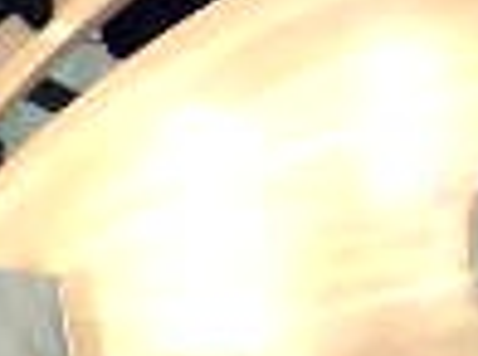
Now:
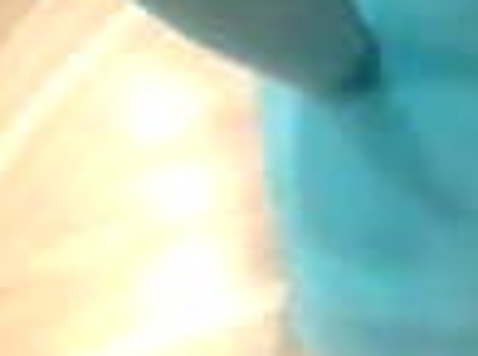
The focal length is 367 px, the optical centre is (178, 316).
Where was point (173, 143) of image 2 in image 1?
[411, 194]
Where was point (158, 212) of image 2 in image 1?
[399, 226]
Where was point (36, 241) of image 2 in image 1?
[296, 228]
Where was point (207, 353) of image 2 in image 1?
[419, 302]
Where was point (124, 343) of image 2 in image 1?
[363, 296]
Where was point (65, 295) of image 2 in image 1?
[318, 264]
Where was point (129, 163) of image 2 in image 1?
[382, 197]
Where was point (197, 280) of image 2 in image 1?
[418, 264]
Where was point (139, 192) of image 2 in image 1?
[387, 214]
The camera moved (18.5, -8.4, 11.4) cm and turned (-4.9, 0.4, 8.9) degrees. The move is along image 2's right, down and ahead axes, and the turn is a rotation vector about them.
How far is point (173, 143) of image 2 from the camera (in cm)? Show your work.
Match in image 1: (411, 194)
Lens distortion: too large to triangulate
Depth by eye ≈ 15.6 cm
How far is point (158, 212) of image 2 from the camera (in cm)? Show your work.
Match in image 1: (399, 226)
Lens distortion: too large to triangulate
Depth by eye ≈ 16.6 cm
